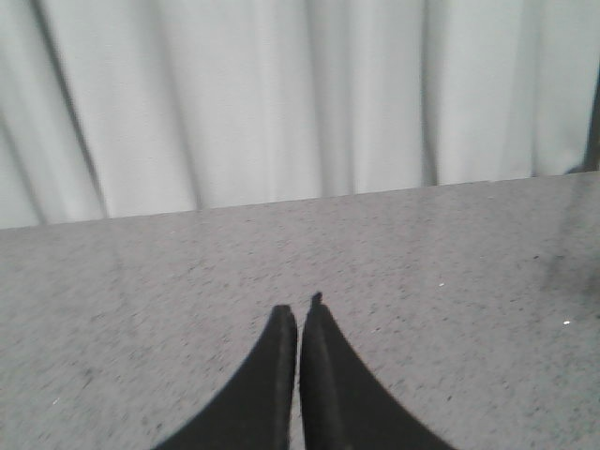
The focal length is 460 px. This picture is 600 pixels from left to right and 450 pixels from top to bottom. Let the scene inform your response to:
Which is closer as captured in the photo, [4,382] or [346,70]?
[4,382]

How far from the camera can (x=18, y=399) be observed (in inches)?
13.00

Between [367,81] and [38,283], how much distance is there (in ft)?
1.316

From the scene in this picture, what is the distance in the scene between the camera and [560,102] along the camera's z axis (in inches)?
24.13

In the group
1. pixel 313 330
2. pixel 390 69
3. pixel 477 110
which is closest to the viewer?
pixel 313 330

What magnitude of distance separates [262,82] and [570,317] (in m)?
0.371

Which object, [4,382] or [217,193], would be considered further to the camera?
[217,193]

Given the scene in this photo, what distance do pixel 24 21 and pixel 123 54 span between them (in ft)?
0.306

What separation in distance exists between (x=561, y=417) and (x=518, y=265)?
0.171m

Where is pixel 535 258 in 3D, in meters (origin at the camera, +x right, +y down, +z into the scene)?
(0.229, 0.050, 0.454)

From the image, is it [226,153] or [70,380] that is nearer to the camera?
[70,380]

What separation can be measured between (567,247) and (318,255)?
25.0cm

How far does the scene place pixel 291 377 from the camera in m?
0.082

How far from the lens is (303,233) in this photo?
51.1 centimetres

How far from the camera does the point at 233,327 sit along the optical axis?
38.4cm

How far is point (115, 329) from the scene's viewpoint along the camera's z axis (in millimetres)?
389

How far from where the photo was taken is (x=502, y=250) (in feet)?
1.532

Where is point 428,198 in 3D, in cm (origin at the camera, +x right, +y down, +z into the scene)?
(15.9, -1.0, 57.4)

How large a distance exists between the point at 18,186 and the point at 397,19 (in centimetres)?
46.4

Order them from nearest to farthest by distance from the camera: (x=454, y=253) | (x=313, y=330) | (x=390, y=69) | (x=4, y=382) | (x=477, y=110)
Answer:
(x=313, y=330) → (x=4, y=382) → (x=454, y=253) → (x=390, y=69) → (x=477, y=110)

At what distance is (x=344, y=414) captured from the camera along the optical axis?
0.227 feet

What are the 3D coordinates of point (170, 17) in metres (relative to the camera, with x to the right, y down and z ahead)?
(-0.138, -0.200, 0.494)

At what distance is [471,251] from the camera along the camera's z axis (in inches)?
18.41
